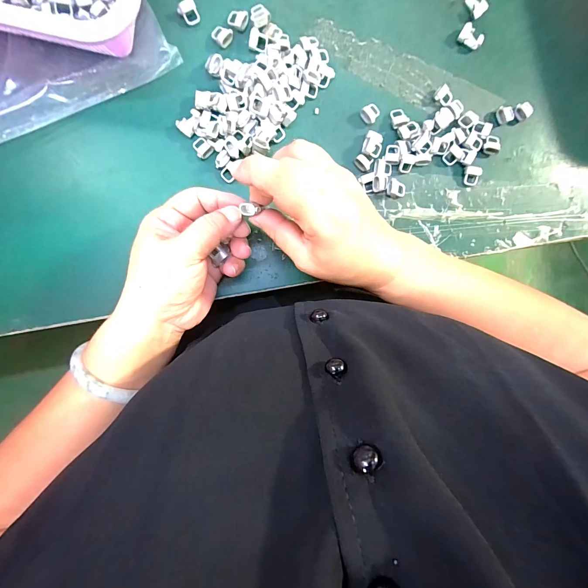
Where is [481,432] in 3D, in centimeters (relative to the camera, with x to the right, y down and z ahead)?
(8.1, 6.0, 13.4)

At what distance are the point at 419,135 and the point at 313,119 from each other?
0.099 metres

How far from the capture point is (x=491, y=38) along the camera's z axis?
0.962ft

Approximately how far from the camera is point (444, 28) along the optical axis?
291mm

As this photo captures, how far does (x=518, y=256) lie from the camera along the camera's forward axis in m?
1.079

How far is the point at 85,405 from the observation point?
0.212m

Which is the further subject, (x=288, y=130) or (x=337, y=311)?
(x=288, y=130)

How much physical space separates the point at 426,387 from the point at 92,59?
14.20 inches

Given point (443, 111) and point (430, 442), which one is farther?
point (443, 111)

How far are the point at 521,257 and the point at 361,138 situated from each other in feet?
3.543

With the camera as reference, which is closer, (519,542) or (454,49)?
(519,542)

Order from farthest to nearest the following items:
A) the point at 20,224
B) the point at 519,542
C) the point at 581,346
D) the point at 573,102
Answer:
the point at 573,102, the point at 20,224, the point at 581,346, the point at 519,542

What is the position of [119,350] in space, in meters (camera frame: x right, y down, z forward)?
(-0.121, 0.039, 0.213)

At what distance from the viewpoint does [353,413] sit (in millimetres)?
135

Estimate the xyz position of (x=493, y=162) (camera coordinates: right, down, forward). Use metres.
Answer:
(0.194, -0.127, 0.299)

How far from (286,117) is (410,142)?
0.117 m

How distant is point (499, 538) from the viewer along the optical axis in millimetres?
108

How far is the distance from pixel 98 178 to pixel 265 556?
0.302 metres

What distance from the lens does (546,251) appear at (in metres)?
1.079

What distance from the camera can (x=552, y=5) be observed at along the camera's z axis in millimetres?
296

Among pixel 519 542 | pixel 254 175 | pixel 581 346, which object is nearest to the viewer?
pixel 519 542

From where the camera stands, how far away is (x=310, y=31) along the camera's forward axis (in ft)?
0.925

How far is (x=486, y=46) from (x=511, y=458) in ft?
1.177
